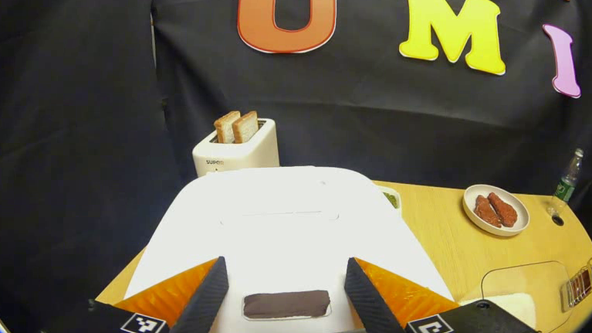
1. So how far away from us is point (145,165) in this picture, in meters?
around 0.656 meters
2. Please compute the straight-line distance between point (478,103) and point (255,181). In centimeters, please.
around 66.5 centimeters
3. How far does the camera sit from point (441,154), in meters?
around 0.639 meters
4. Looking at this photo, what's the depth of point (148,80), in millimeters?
around 593 millimeters
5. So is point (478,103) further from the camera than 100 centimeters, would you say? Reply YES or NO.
NO
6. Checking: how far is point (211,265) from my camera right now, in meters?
around 0.141 meters
